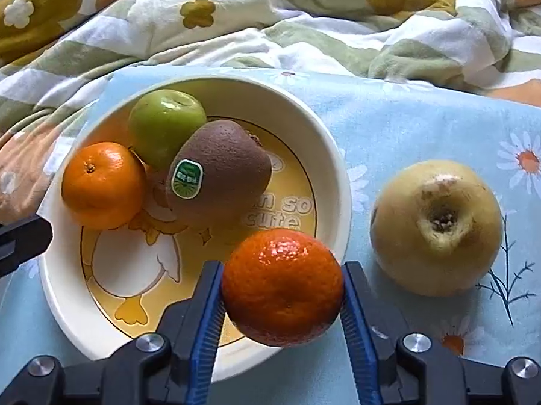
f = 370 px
Q1. Which is narrower in reality: the brown kiwi or the large orange located at 283,291?
A1. The large orange.

Q2. From the camera's view, to reach the large orange located at 283,291, which way must the green apple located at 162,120 travel horizontally?
A2. Right.

Q3. Camera-relative depth: does the brown kiwi move closer or farther to get to the large orange located at 283,291?
A3. Closer.

Q4. To place the green apple at the large orange located at 283,291, would a person move it down or up in the picture?
A4. Down.

Q5. Benchmarked against the large orange located at 283,291, is the green apple farther or closer from the viewer's standpoint?
A5. Farther.

Q6. Starting from the large orange located at 283,291, which way in the image do you go to reach the brown kiwi: up or down?
A6. Up.

